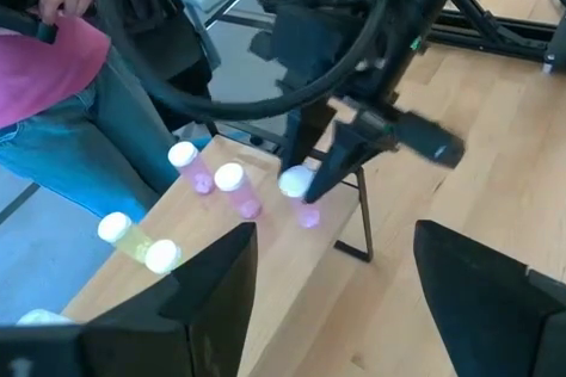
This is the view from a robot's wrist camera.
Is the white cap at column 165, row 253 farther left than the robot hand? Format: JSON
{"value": true}
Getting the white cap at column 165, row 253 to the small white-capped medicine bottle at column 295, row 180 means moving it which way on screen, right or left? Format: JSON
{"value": "right"}
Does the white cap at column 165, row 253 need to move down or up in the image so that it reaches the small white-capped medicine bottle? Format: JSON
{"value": "up"}
